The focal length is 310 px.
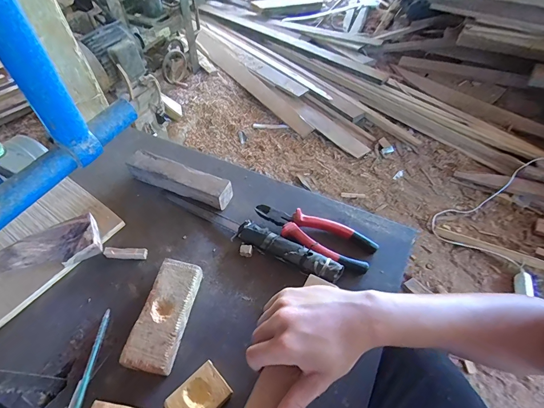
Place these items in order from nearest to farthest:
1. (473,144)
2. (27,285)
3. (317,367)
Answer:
(317,367), (27,285), (473,144)

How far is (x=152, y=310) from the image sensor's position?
38.3 centimetres

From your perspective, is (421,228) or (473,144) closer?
(421,228)

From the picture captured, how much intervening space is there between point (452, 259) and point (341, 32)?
5.903 ft

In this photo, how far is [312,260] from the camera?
44.2 cm

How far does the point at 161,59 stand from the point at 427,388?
2008 mm

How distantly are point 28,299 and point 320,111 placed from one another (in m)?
1.755

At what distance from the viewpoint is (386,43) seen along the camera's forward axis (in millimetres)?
2092

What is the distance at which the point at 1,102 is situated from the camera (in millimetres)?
1735

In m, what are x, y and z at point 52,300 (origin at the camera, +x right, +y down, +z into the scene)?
(-0.307, 0.136, 0.408)

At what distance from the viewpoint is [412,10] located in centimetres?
202.8

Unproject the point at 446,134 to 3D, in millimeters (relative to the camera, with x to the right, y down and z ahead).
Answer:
(887, -355, 1709)

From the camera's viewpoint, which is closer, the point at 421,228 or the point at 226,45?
the point at 421,228

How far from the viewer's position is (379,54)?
7.100 ft

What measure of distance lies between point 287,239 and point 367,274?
0.120 meters

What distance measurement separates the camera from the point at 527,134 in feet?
5.437

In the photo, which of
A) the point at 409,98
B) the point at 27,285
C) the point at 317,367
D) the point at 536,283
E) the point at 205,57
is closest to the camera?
the point at 317,367

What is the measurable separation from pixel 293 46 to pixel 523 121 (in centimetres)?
141.0

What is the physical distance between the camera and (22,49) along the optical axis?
194 mm

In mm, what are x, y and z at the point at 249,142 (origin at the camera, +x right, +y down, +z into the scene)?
(-134, -355, 1787)

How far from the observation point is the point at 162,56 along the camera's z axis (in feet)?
6.119

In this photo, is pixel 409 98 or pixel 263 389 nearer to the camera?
pixel 263 389

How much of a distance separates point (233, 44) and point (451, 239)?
1832mm
